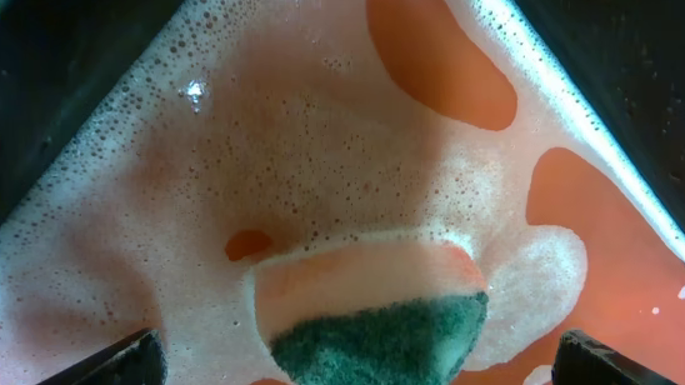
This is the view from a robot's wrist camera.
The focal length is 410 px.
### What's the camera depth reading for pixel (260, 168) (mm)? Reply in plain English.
Approximately 93 millimetres.

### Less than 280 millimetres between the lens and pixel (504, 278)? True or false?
True.

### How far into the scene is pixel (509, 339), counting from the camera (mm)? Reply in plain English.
Roughly 120 millimetres from the viewpoint.

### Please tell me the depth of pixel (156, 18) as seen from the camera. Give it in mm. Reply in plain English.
About 79 millimetres.

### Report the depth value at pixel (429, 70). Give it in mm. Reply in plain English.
That's 95 millimetres.

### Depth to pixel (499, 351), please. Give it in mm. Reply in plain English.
The depth is 121 millimetres.

